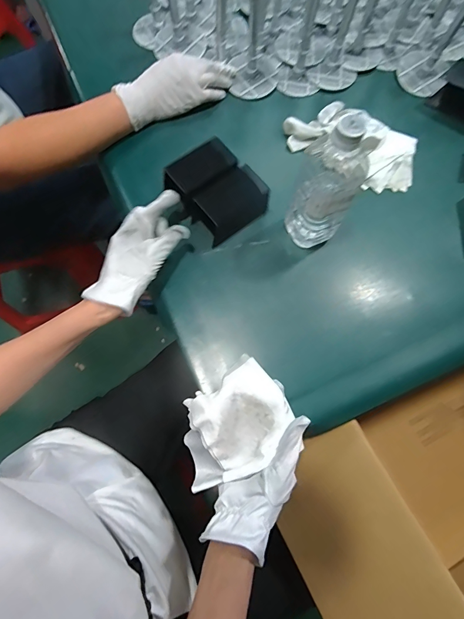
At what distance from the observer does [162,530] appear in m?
0.461

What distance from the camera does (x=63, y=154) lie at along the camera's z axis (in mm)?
528

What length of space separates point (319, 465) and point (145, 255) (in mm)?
379

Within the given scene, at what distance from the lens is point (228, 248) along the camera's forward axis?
52.8cm

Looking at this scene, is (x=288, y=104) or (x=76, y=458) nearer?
(x=76, y=458)

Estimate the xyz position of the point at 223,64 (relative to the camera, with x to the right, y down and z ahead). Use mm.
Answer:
(-15, -418, 606)

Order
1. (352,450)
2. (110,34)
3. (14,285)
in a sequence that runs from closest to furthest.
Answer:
(352,450), (110,34), (14,285)

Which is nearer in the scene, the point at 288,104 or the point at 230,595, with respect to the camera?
the point at 230,595

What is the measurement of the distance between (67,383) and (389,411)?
0.988 meters

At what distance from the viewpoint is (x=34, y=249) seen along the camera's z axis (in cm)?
73.0

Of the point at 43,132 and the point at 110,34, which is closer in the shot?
the point at 43,132

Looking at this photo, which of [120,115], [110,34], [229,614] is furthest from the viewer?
[110,34]

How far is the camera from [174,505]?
0.596 metres

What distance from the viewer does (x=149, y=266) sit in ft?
1.474

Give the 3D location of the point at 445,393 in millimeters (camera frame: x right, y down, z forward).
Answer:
(493, 193, 819)

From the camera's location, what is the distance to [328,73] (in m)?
0.629

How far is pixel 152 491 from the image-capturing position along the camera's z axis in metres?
0.510

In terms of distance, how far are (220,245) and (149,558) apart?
1.345ft

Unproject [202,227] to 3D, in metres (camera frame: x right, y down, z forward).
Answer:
(-0.045, -0.125, 0.541)

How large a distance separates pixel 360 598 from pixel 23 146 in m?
0.794

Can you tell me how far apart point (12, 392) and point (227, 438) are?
252 mm

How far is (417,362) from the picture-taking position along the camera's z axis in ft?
1.576

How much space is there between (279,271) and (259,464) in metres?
0.264
